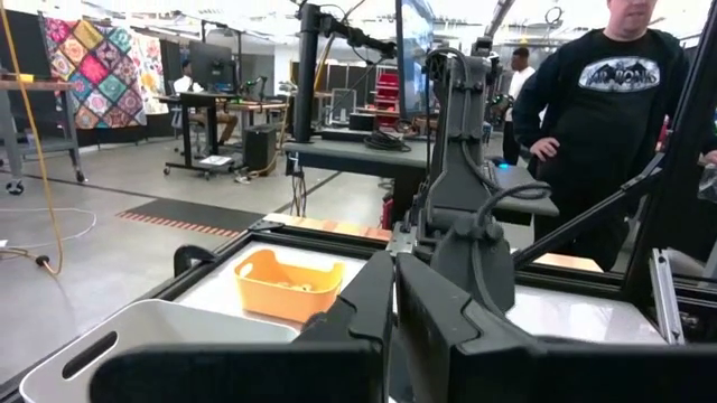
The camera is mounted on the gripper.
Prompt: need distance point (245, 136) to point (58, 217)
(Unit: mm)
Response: 2007 millimetres

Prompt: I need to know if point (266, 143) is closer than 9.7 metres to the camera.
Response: yes

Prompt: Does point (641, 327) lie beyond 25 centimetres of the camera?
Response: yes

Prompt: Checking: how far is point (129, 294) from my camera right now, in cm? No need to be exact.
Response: 197 centimetres

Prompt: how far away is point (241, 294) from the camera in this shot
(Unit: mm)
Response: 511 millimetres

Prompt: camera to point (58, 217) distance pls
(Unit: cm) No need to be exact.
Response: 286 centimetres

